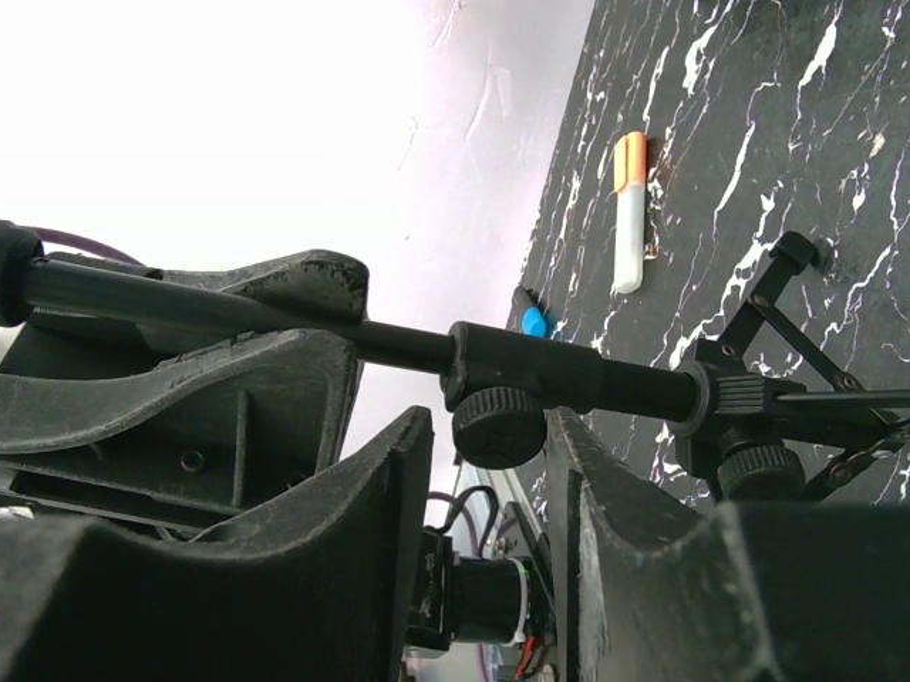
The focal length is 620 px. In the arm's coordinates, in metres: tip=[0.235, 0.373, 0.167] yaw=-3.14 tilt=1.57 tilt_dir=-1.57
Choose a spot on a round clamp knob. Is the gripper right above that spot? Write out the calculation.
Round clamp knob: at (496, 415)
Going straight down, the gripper lands at: (484, 420)
Error right in the picture: about 0.011 m
Error up in the picture: about -0.006 m
Picture right, in the arm's axes = (cos(yaw), sin(yaw)) = (cos(-3.14), sin(-3.14)) = (-1.000, -0.002)
Picture up, in the arm's axes = (-sin(yaw), cos(yaw)) = (0.002, -1.000)
Move = error right * picture right + error up * picture up = 0.011 * (-1.000, -0.002) + (-0.006) * (0.002, -1.000) = (-0.011, 0.006) m
Goal = tip + move = (0.235, 0.373) + (-0.011, 0.006) = (0.224, 0.379) m
Length of the move = sqrt((-0.011)^2 + 0.006^2) = 0.013 m
Lined up (within 0.02 m)? 0.013 < 0.02, so yes
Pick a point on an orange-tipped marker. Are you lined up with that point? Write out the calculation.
Orange-tipped marker: at (630, 145)
Going straight down, the gripper lands at: (484, 420)
Error right in the picture: about -0.080 m (measured in the arm's xy plane; from this camera angle, the point appears right of the landing spot)
Error up in the picture: about 0.304 m
Picture right, in the arm's axes = (cos(yaw), sin(yaw)) = (cos(-3.14), sin(-3.14)) = (-1.000, -0.002)
Picture up, in the arm's axes = (-sin(yaw), cos(yaw)) = (0.002, -1.000)
Move = error right * picture right + error up * picture up = -0.080 * (-1.000, -0.002) + 0.304 * (0.002, -1.000) = (0.081, -0.304) m
Goal = tip + move = (0.235, 0.373) + (0.081, -0.304) = (0.316, 0.069) m
Length of the move = sqrt(0.081^2 + (-0.304)^2) = 0.315 m
Lined up (within 0.02 m)? 0.315 >= 0.02, so no
